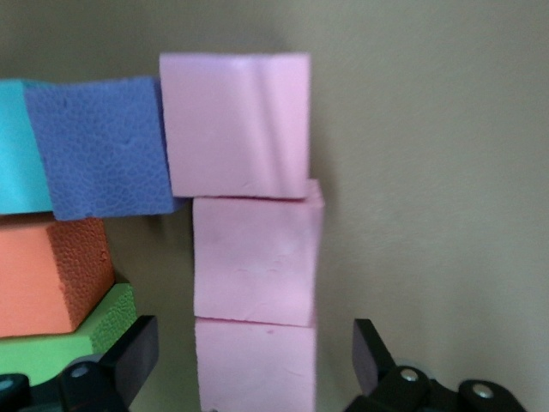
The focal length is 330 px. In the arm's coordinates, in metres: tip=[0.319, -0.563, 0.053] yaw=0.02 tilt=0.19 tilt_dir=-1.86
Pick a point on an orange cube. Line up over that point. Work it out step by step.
Orange cube: pixel (51, 270)
Spot straight below the gripper: (257, 328)
Error right in the picture ≈ -0.103 m
Error up in the picture ≈ 0.032 m
Picture right, in the arm's axes = (cos(yaw), sin(yaw)) = (cos(0.02), sin(0.02)) = (1.000, 0.020)
Picture up, in the arm's axes = (-sin(yaw), cos(yaw)) = (-0.020, 1.000)
Move = error right · picture right + error up · picture up = -0.103 · (1.000, 0.020) + 0.032 · (-0.020, 1.000) = (-0.104, 0.030) m
Goal = tip + move = (0.319, -0.563) + (-0.104, 0.030) = (0.215, -0.533) m
Length of the move = √((-0.104)² + 0.030²) = 0.108 m
Lined up to begin with (within 0.02 m)? 0.108 ≥ 0.02, so no
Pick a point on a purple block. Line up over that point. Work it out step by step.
Purple block: pixel (103, 145)
Spot straight below the gripper: (257, 328)
Error right in the picture ≈ -0.064 m
Error up in the picture ≈ 0.093 m
Picture right, in the arm's axes = (cos(yaw), sin(yaw)) = (cos(0.02), sin(0.02)) = (1.000, 0.020)
Picture up, in the arm's axes = (-sin(yaw), cos(yaw)) = (-0.020, 1.000)
Move = error right · picture right + error up · picture up = -0.064 · (1.000, 0.020) + 0.093 · (-0.020, 1.000) = (-0.066, 0.092) m
Goal = tip + move = (0.319, -0.563) + (-0.066, 0.092) = (0.253, -0.471) m
Length of the move = √((-0.066)² + 0.092²) = 0.113 m
Lined up to begin with (within 0.02 m)? 0.113 ≥ 0.02, so no
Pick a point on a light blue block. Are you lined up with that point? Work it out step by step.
Light blue block: pixel (19, 145)
Spot straight below the gripper: (257, 328)
Error right in the picture ≈ -0.102 m
Error up in the picture ≈ 0.095 m
Picture right, in the arm's axes = (cos(yaw), sin(yaw)) = (cos(0.02), sin(0.02)) = (1.000, 0.020)
Picture up, in the arm's axes = (-sin(yaw), cos(yaw)) = (-0.020, 1.000)
Move = error right · picture right + error up · picture up = -0.102 · (1.000, 0.020) + 0.095 · (-0.020, 1.000) = (-0.104, 0.093) m
Goal = tip + move = (0.319, -0.563) + (-0.104, 0.093) = (0.215, -0.470) m
Length of the move = √((-0.104)² + 0.093²) = 0.140 m
Lined up (within 0.02 m)? 0.140 ≥ 0.02, so no
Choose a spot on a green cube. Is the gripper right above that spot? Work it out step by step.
Green cube: pixel (69, 343)
Spot straight below the gripper: (257, 328)
Error right in the picture ≈ -0.102 m
Error up in the picture ≈ -0.010 m
Picture right, in the arm's axes = (cos(yaw), sin(yaw)) = (cos(0.02), sin(0.02)) = (1.000, 0.020)
Picture up, in the arm's axes = (-sin(yaw), cos(yaw)) = (-0.020, 1.000)
Move = error right · picture right + error up · picture up = -0.102 · (1.000, 0.020) + (-0.010) · (-0.020, 1.000) = (-0.102, -0.012) m
Goal = tip + move = (0.319, -0.563) + (-0.102, -0.012) = (0.217, -0.575) m
Length of the move = √((-0.102)² + (-0.012)²) = 0.103 m
Lined up (within 0.02 m)? 0.103 ≥ 0.02, so no
